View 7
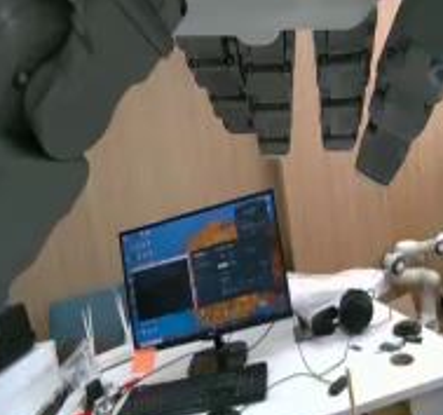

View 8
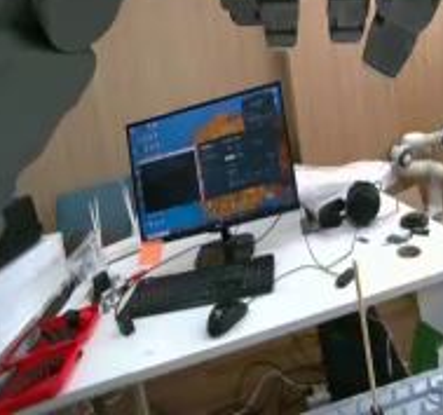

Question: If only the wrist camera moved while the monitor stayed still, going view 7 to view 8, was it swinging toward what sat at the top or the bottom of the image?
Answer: the bottom

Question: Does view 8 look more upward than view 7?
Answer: no

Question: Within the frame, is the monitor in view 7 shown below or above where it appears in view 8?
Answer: below

